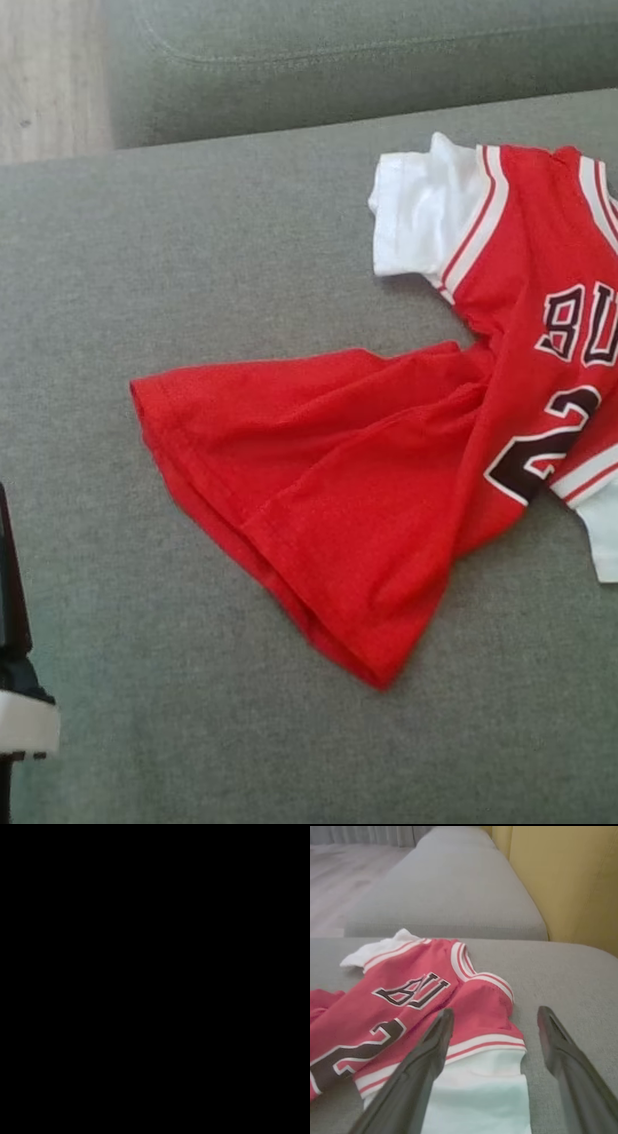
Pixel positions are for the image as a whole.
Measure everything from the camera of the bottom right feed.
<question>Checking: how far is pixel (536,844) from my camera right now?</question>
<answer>approx. 80.1cm</answer>
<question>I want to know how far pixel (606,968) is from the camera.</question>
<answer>approx. 36.1cm</answer>
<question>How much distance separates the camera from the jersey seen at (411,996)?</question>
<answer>approx. 24.2cm</answer>
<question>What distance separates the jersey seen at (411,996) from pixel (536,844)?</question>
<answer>approx. 84.2cm</answer>
